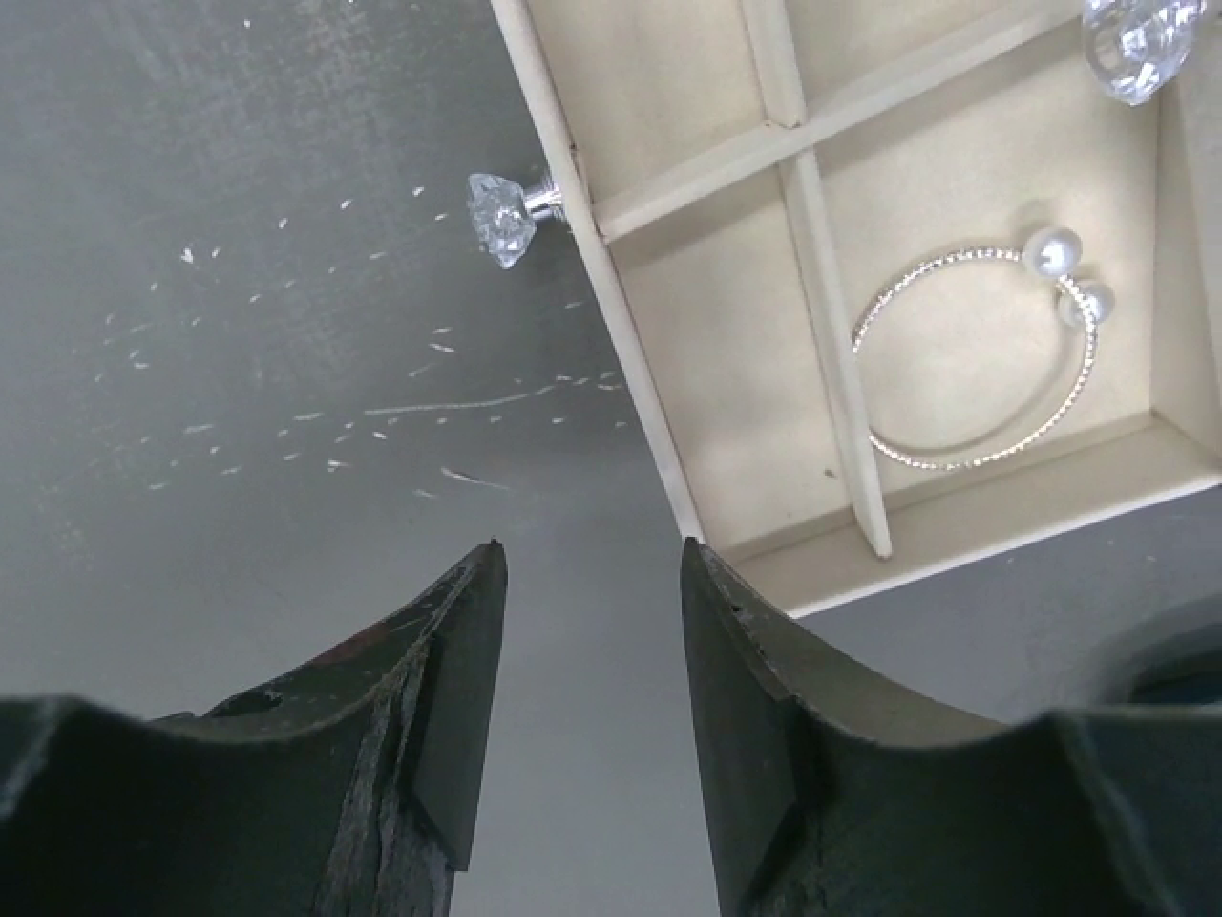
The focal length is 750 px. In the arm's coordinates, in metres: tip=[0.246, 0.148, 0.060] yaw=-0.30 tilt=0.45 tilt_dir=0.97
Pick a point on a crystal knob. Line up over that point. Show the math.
Crystal knob: pixel (506, 209)
Where the gripper would land: (566, 456)
Gap right in the picture ~ -0.013 m
Gap up in the picture ~ 0.062 m
Picture right, in the arm's axes = (cos(yaw), sin(yaw)) = (cos(-0.30), sin(-0.30)) = (0.955, -0.296)
Picture up, in the arm's axes = (-sin(yaw), cos(yaw)) = (0.296, 0.955)
Move = gap right * picture right + gap up * picture up = -0.013 * (0.955, -0.296) + 0.062 * (0.296, 0.955) = (0.006, 0.063) m
New position = tip + move = (0.246, 0.148) + (0.006, 0.063) = (0.252, 0.211) m
Length of the move = sqrt(0.006**2 + 0.063**2) = 0.063 m
Already lined up (within 0.02 m)? 0.063 >= 0.02, so no
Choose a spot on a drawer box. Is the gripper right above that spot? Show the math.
Drawer box: pixel (757, 157)
Where the gripper would land: (566, 456)
Gap right in the picture ~ 0.036 m
Gap up in the picture ~ 0.074 m
Picture right, in the arm's axes = (cos(yaw), sin(yaw)) = (cos(-0.30), sin(-0.30)) = (0.955, -0.296)
Picture up, in the arm's axes = (-sin(yaw), cos(yaw)) = (0.296, 0.955)
Move = gap right * picture right + gap up * picture up = 0.036 * (0.955, -0.296) + 0.074 * (0.296, 0.955) = (0.056, 0.060) m
New position = tip + move = (0.246, 0.148) + (0.056, 0.060) = (0.302, 0.208) m
Length of the move = sqrt(0.056**2 + 0.060**2) = 0.082 m
Lined up (within 0.02 m)? 0.082 >= 0.02, so no
